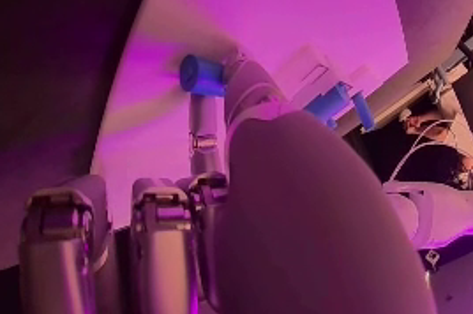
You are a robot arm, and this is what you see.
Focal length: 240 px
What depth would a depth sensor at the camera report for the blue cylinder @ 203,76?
4.1 in
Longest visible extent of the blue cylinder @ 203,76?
0.8 in
